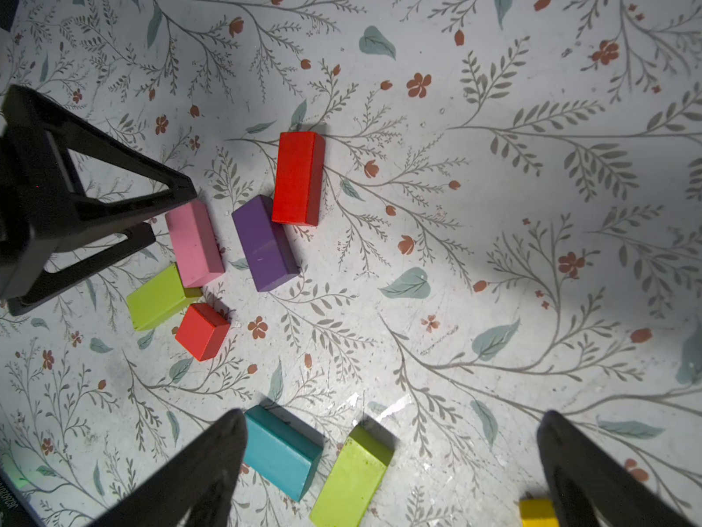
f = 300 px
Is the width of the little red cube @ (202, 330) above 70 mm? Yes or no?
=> no
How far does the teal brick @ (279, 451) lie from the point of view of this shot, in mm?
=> 198 mm
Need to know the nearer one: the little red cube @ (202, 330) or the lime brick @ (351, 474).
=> the lime brick
